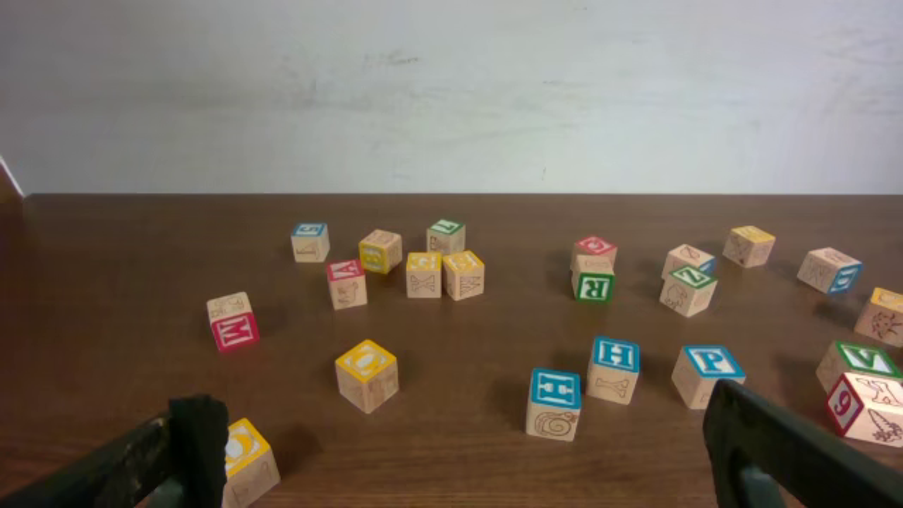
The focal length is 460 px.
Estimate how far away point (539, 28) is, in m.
0.53
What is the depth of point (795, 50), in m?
0.54
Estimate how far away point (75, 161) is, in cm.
59.6
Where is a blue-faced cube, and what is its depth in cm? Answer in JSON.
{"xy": [308, 233], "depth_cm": 46.1}
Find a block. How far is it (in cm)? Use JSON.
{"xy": [553, 402], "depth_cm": 27.6}
